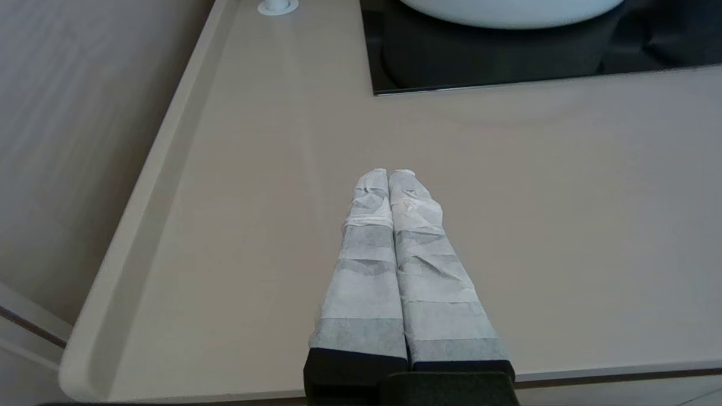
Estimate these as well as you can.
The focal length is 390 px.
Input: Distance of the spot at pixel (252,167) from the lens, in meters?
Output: 0.332 meters
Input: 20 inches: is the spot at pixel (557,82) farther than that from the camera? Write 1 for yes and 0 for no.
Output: 0
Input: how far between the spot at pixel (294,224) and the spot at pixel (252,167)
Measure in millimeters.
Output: 75 millimeters
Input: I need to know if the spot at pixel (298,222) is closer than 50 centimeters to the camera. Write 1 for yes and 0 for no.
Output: 1
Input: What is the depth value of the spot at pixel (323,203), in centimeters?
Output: 30.4 centimeters
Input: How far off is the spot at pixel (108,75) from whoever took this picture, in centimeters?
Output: 32.8 centimeters
